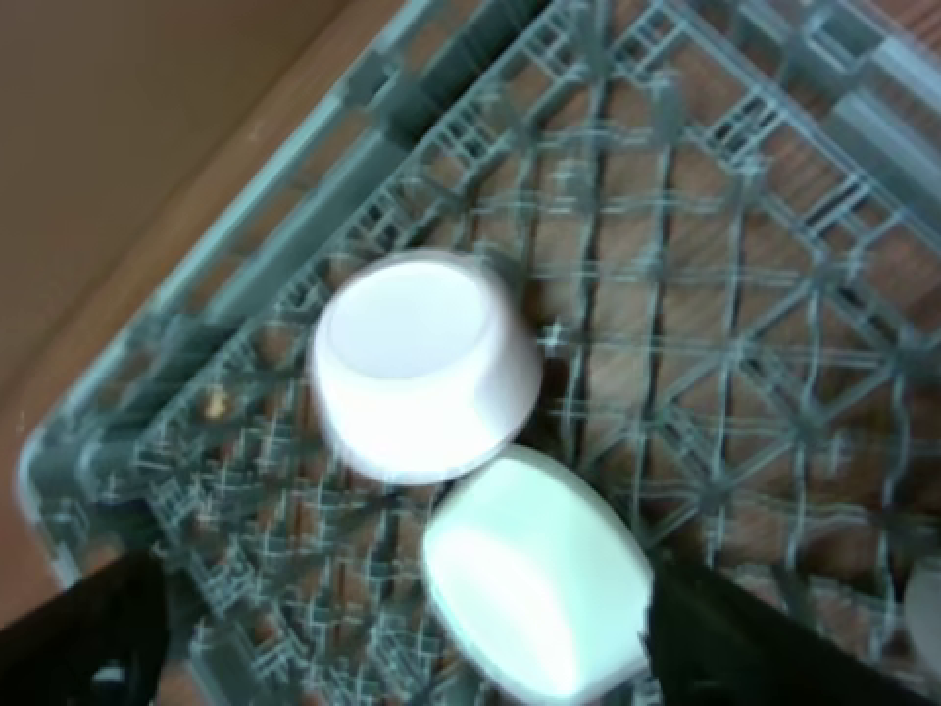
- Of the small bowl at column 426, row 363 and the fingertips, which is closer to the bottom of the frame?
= the fingertips
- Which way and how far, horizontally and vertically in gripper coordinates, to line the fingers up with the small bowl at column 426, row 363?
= right by 0.8 cm / down by 5.6 cm
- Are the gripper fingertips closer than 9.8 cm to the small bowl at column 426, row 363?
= no
